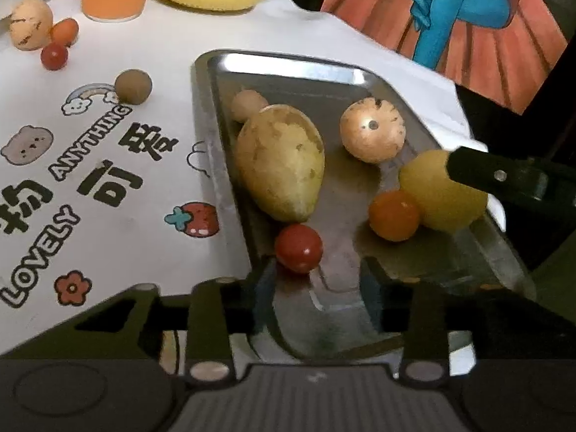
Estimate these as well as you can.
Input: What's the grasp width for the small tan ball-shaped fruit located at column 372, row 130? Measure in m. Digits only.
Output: 0.050
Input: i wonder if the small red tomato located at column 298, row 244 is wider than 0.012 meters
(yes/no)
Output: yes
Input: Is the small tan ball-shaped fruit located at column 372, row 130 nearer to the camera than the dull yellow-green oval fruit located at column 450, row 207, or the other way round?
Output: dull yellow-green oval fruit
